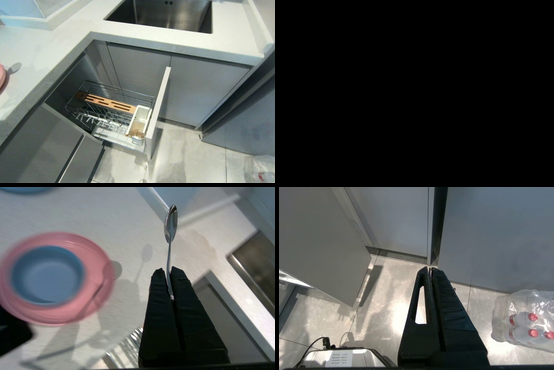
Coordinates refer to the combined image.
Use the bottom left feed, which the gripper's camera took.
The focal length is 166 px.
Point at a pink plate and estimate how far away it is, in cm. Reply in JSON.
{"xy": [57, 315], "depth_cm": 31.0}
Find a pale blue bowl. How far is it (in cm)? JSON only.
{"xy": [47, 273], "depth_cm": 32.8}
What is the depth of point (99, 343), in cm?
32.3
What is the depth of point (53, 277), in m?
0.331
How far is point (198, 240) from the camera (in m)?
0.556
